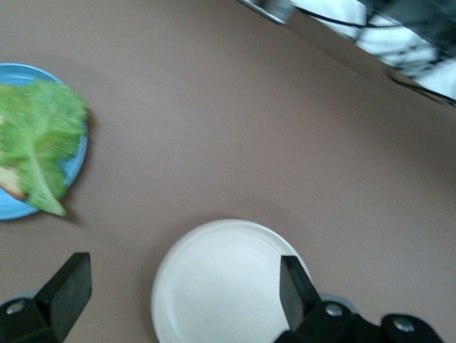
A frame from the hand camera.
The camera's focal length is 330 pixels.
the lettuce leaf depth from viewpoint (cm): 38.2
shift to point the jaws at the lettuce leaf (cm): 19.0 to the left, 4.6 up
